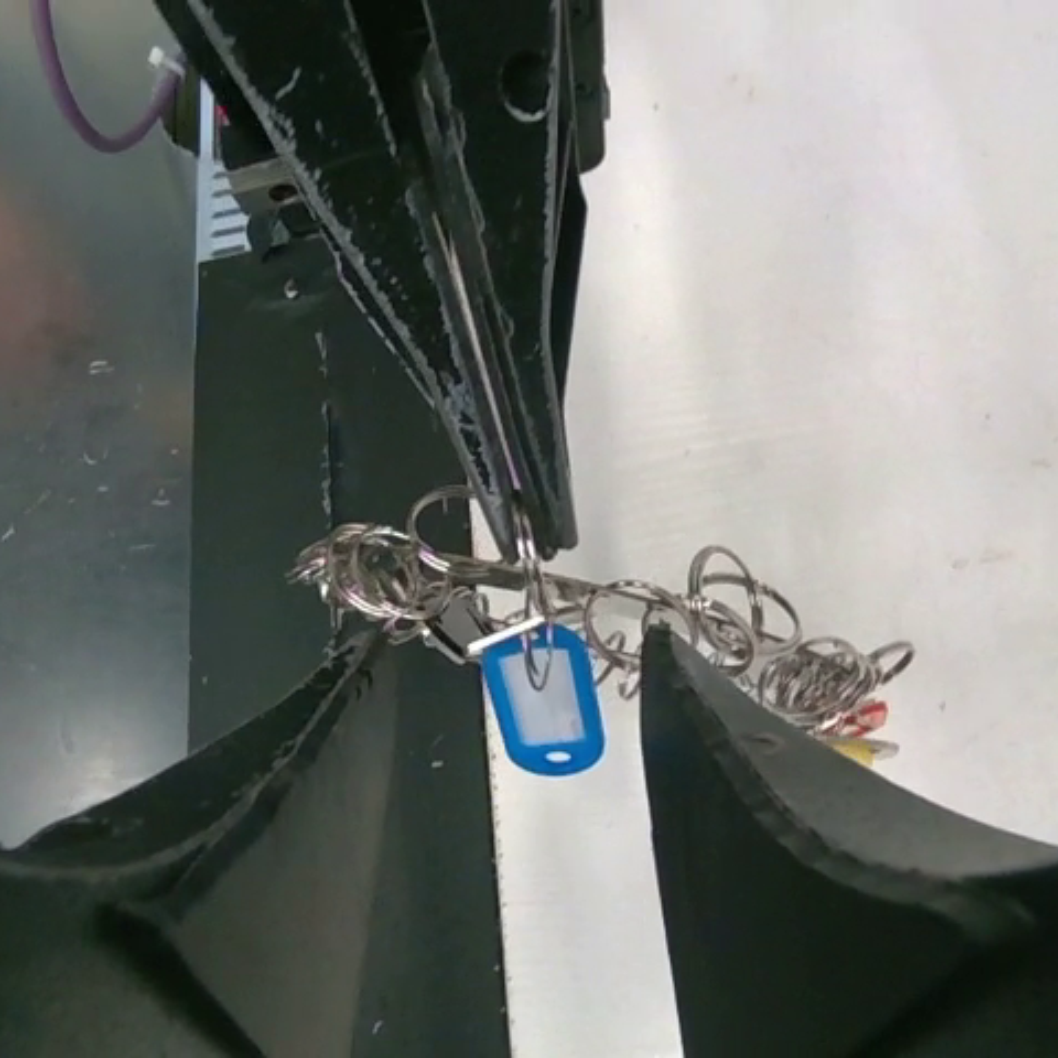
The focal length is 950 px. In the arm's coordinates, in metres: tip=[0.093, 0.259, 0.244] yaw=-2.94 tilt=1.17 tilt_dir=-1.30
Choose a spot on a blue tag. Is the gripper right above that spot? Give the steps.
Blue tag: pixel (545, 717)
Going straight down, the gripper lands at: (554, 686)
Offset right in the picture: about -0.002 m
Offset up in the picture: about -0.006 m
Picture right, in the arm's axes = (cos(yaw), sin(yaw)) = (cos(-2.94), sin(-2.94)) = (-0.980, -0.200)
Picture up, in the arm's axes = (-sin(yaw), cos(yaw)) = (0.200, -0.980)
Move = offset right * picture right + offset up * picture up = -0.002 * (-0.980, -0.200) + (-0.006) * (0.200, -0.980) = (0.001, 0.006) m
Goal = tip + move = (0.093, 0.259) + (0.001, 0.006) = (0.094, 0.265) m
Length of the move = sqrt(0.001^2 + 0.006^2) = 0.006 m
Lined up (within 0.02 m)? 0.006 < 0.02, so yes
